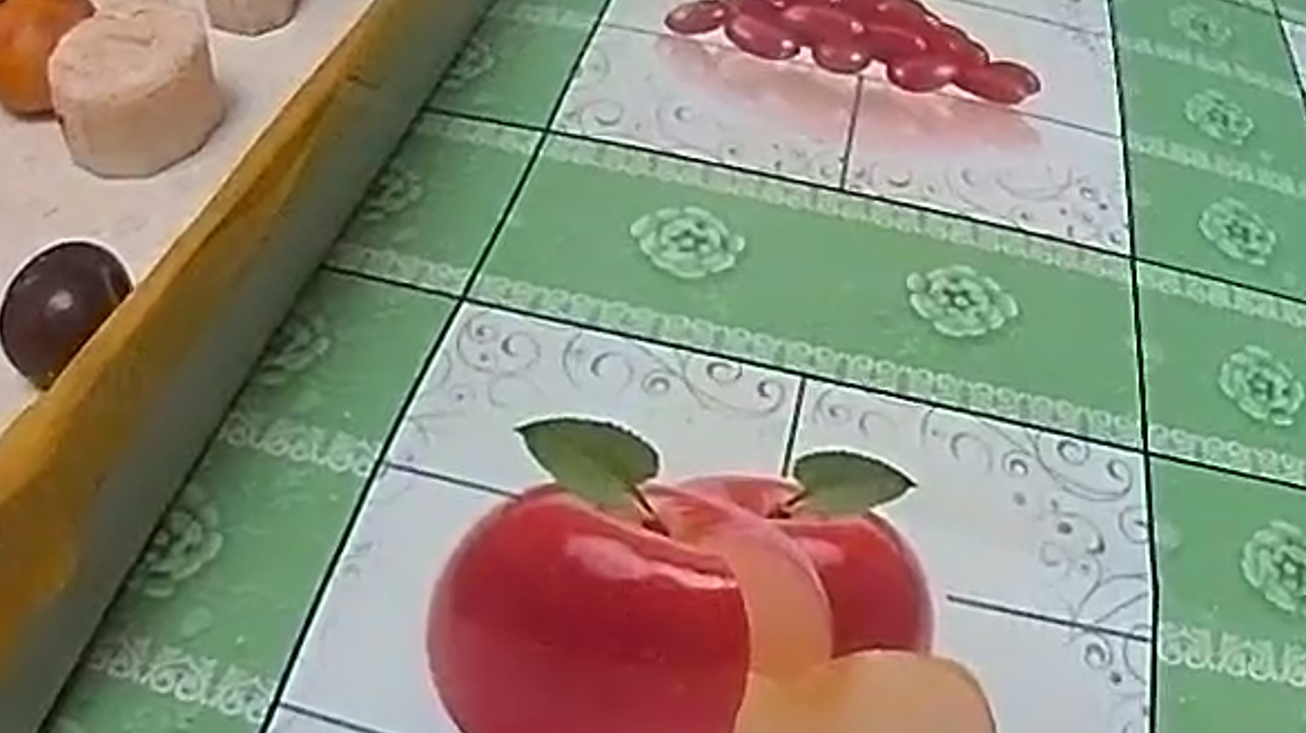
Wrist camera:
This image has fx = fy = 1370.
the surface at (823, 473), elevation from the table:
0.0 cm
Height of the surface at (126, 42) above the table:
2.8 cm
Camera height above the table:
18.1 cm
